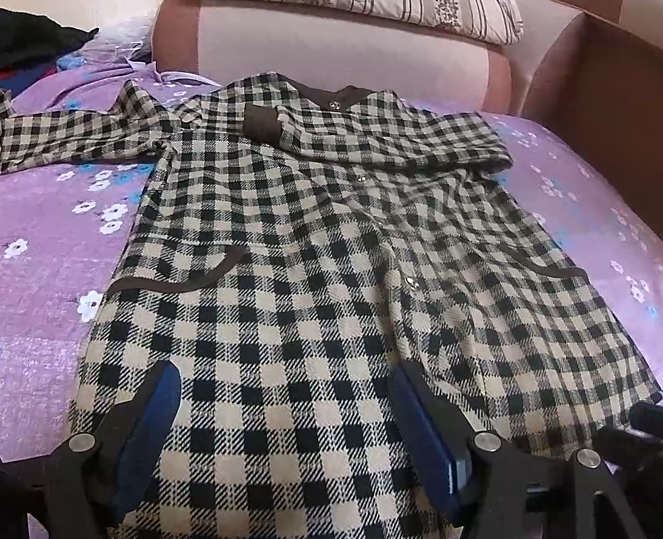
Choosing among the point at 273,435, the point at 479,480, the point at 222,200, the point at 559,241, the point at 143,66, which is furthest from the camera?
the point at 143,66

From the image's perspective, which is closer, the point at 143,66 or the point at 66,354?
the point at 66,354

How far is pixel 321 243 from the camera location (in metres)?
0.286

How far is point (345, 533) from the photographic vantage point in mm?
148

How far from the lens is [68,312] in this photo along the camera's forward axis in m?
0.205

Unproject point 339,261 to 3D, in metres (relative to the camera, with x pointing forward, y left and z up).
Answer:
(0.277, -0.006, 0.006)

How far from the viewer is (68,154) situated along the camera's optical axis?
32.9 cm

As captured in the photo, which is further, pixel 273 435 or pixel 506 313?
pixel 506 313

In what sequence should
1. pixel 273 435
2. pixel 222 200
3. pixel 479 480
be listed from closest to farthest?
pixel 479 480, pixel 273 435, pixel 222 200

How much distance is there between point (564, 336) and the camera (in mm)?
265

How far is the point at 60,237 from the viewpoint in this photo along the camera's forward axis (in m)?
0.254

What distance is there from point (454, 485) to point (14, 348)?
0.827 feet

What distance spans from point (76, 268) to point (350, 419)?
8.82 inches

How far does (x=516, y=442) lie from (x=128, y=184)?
396 mm

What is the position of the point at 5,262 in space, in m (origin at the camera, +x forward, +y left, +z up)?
(0.218, 0.263, 0.005)

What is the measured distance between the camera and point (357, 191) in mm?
356

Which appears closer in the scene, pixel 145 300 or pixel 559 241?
pixel 145 300

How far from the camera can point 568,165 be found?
60.0 centimetres

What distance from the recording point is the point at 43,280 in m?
0.218

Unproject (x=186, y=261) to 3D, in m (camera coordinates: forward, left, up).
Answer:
(0.261, 0.106, 0.006)

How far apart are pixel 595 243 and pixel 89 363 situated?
0.550 metres

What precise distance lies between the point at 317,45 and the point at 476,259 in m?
0.544

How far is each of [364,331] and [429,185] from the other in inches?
8.73
